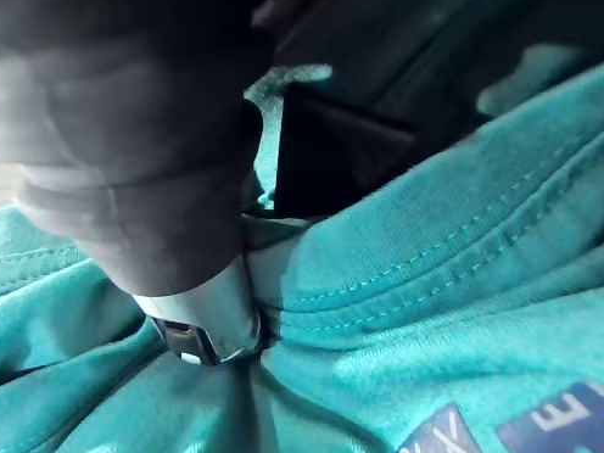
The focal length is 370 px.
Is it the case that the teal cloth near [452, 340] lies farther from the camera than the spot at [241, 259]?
No
